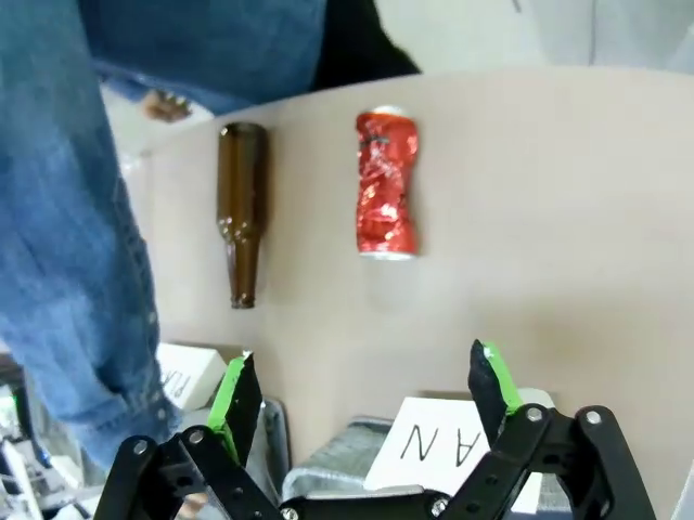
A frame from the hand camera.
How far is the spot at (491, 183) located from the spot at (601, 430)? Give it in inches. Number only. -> 10.3
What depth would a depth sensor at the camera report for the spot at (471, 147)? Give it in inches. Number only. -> 12.5
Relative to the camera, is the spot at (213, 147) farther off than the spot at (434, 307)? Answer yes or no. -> Yes
